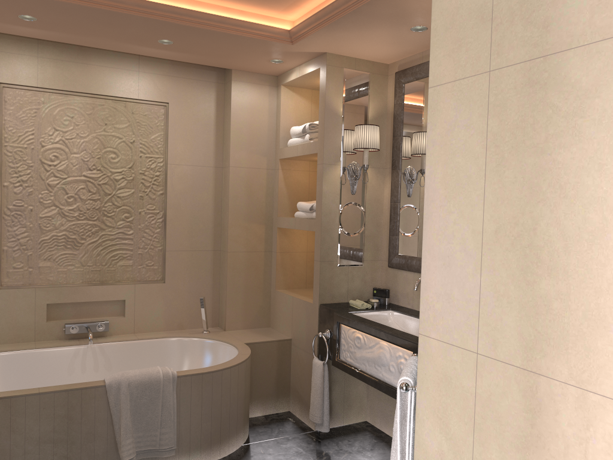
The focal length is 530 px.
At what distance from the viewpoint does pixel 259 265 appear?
4.12 metres

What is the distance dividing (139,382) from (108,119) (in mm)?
1890

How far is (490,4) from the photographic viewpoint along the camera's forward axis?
118 cm

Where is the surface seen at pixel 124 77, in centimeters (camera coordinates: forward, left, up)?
(373, 128, 107)

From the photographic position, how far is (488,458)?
3.85 ft

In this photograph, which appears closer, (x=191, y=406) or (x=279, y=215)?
(x=191, y=406)

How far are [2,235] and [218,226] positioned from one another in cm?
145

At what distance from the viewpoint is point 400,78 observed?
350cm

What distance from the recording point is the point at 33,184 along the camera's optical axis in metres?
3.52

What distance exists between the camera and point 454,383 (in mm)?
1270

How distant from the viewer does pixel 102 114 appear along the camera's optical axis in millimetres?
3695

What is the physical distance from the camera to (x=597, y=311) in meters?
0.96

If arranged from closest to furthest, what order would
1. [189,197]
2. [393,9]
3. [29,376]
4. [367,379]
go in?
[393,9] < [367,379] < [29,376] < [189,197]

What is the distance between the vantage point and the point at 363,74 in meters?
3.58

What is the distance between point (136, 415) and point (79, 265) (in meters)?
1.33

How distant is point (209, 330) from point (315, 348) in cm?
88

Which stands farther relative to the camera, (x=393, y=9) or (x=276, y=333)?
(x=276, y=333)

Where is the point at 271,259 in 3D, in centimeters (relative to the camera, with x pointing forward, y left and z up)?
(416, 27, -23)

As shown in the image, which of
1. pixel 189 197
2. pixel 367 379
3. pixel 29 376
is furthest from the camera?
pixel 189 197

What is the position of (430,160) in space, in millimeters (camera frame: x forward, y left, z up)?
(1351, -315, 176)

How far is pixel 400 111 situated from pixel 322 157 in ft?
1.96

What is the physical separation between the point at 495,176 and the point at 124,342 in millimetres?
3141

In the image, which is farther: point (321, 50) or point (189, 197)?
point (189, 197)
